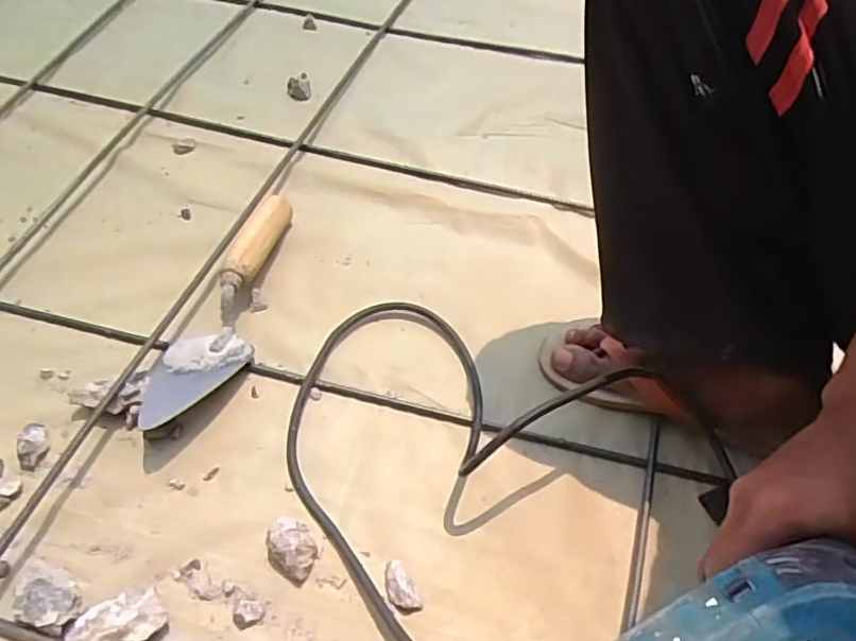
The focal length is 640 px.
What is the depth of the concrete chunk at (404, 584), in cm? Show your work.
Edge pixels: (388, 561), (411, 612)
Physical size: about 4.1 cm
Size in the image = sqrt((411 - 388)^2 + (612 - 561)^2) = 56 px
Depth = focal length * physical size / size in the image = 640 * 4.1 / 56 = 46.9 cm
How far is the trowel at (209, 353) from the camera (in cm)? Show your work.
Edge pixels: (291, 204), (144, 433)
Physical size: about 24.5 cm
Size in the image = sqrt((291 - 144)^2 + (433 - 204)^2) = 272 px
Depth = focal length * physical size / size in the image = 640 * 24.5 / 272 = 57.6 cm
